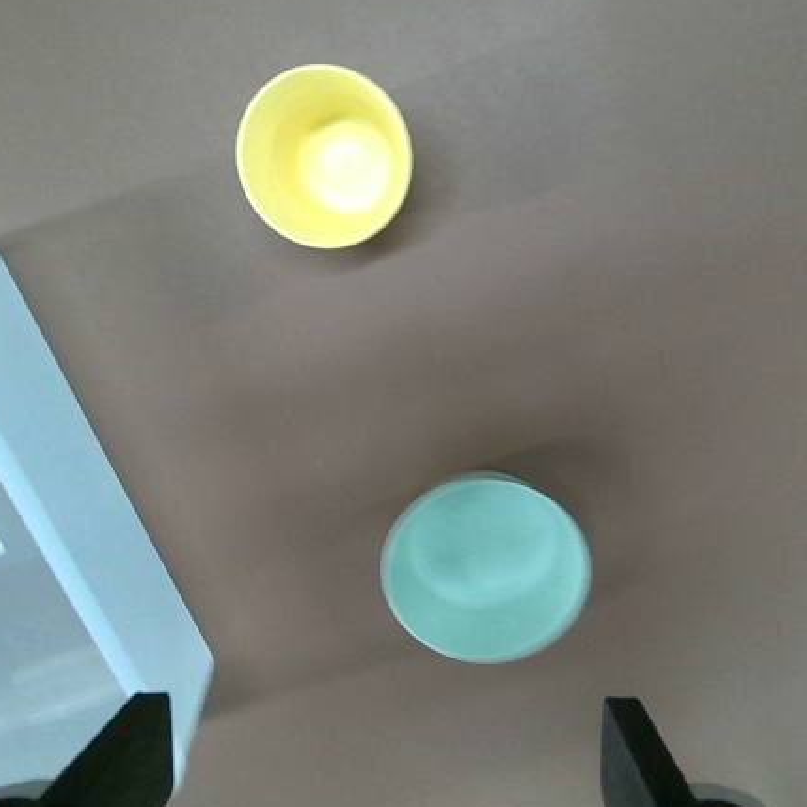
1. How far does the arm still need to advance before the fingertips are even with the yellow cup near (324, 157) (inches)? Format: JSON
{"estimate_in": 9.8}
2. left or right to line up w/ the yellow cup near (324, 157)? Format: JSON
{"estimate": "left"}
